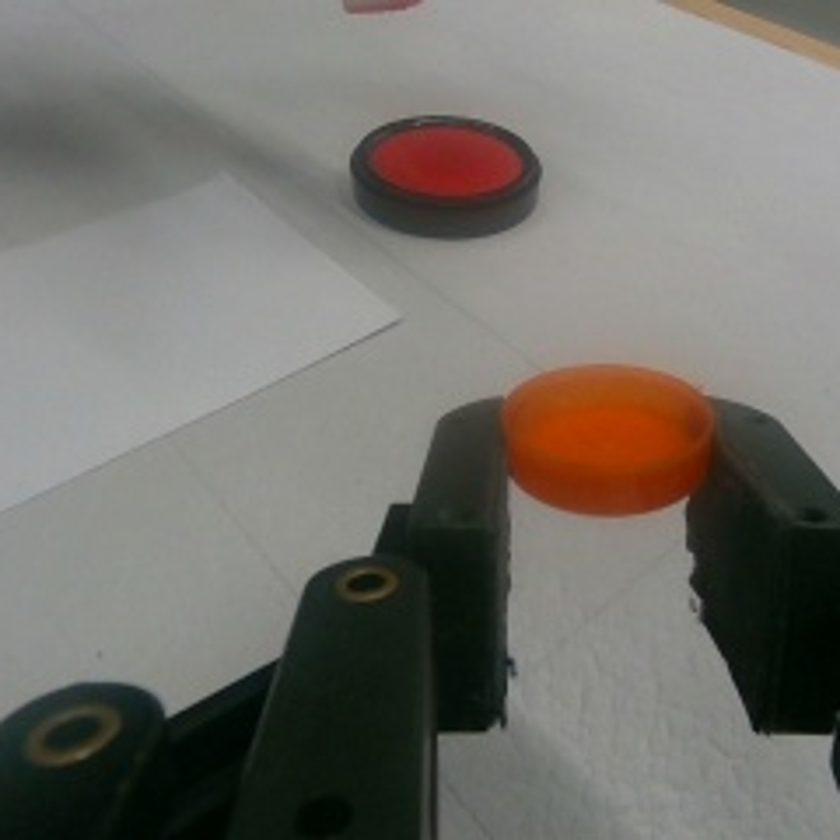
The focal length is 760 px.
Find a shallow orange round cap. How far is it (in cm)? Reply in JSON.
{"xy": [607, 432], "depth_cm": 8.6}
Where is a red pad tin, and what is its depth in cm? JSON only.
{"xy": [446, 169], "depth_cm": 27.1}
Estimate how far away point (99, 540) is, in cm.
16.6
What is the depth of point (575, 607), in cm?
16.5
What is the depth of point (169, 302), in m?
0.23
